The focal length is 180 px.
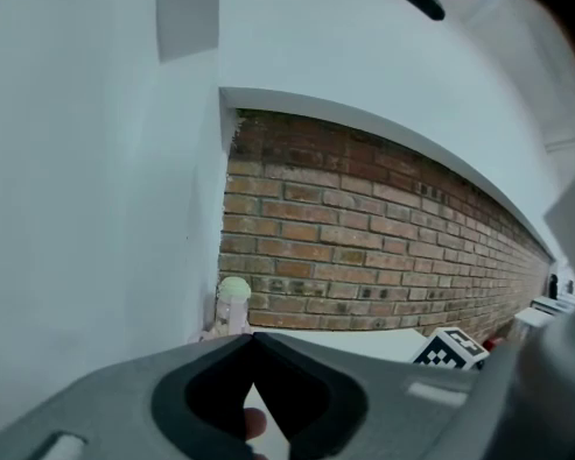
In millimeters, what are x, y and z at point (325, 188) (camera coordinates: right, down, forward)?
(123, -133, 562)

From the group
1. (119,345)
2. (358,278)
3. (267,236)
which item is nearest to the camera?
(119,345)

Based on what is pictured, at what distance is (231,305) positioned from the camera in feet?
1.20

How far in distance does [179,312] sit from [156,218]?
0.20 metres

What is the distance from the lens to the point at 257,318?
51.5 cm

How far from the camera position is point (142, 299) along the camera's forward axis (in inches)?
10.43

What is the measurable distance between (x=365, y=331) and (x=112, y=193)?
2.816ft

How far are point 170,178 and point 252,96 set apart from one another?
0.998ft

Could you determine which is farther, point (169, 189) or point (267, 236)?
point (267, 236)

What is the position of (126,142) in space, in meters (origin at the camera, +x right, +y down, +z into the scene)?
(-0.310, -0.190, 0.248)

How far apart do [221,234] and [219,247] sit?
39 millimetres

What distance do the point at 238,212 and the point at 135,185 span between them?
0.29 meters

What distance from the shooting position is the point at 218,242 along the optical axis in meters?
0.49

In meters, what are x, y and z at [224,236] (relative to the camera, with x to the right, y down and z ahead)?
(-0.186, 0.019, 0.499)

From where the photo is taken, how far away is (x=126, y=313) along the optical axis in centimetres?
25.4

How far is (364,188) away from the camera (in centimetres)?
58.5

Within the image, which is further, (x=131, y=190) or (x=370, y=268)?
(x=370, y=268)

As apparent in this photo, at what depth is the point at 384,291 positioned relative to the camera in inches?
23.77

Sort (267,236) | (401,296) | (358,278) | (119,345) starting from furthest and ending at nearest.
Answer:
1. (401,296)
2. (358,278)
3. (267,236)
4. (119,345)

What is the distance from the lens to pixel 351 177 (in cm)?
57.6

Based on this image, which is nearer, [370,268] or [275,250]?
[275,250]

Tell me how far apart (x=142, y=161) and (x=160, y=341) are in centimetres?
38.6

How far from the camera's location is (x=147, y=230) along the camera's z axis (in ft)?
0.90
